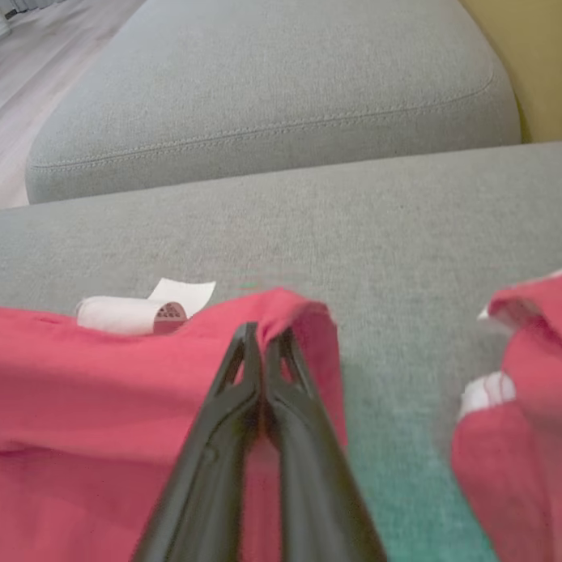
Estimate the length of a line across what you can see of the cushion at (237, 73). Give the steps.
Actual size ≈ 48.8 cm
Edges: (67, 95), (487, 42)
Size in the image = sqrt((487 - 67)^2 + (95 - 42)^2) = 423 px
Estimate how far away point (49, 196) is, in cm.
45.3
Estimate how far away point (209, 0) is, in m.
0.59
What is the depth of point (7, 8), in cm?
301.3
